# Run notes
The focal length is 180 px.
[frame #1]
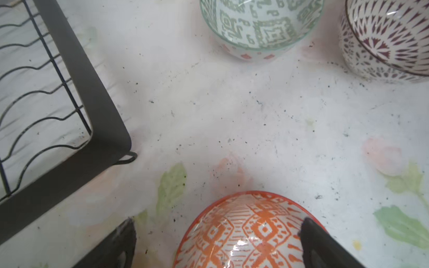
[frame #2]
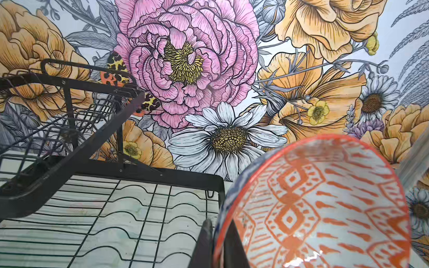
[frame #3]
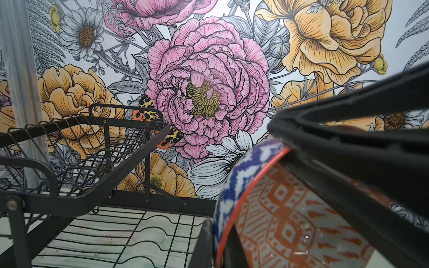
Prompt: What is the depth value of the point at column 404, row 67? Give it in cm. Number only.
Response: 41.7

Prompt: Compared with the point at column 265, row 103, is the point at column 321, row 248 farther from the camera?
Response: No

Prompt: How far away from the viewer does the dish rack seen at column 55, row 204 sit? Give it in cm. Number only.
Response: 14.5

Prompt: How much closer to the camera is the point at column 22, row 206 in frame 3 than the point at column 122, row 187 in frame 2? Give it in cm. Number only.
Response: 28.5

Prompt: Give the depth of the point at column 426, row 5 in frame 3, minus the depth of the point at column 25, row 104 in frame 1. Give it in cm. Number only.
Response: 18.3

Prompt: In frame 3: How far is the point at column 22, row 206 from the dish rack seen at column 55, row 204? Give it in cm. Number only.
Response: 2.6

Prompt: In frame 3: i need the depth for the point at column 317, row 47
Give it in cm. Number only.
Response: 42.5

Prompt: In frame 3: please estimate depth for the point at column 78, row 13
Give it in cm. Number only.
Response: 44.9

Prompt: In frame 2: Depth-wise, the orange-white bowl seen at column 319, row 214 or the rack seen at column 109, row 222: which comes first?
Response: orange-white bowl

